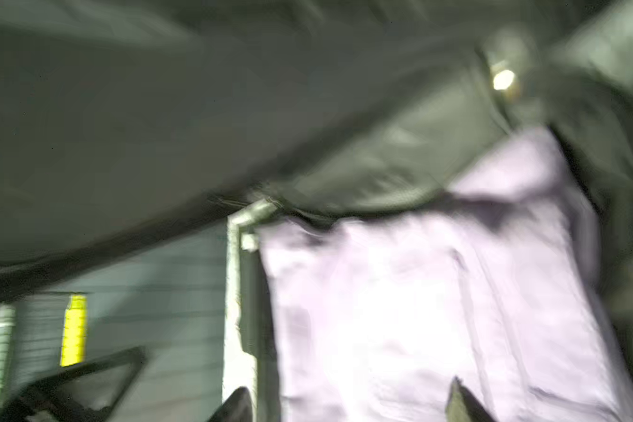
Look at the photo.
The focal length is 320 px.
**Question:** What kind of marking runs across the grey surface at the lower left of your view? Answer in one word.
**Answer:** Lines

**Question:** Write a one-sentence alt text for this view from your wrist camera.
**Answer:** A blurry, tilted view of a pale lilac-white garment with dark fabric across the top and a bright yellow strip at the lower left.

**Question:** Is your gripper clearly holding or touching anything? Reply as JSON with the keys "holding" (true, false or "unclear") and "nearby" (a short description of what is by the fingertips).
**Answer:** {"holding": "unclear", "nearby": "pale fabric"}

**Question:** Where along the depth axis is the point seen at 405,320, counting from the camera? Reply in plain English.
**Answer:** Maybe 0.290 m.

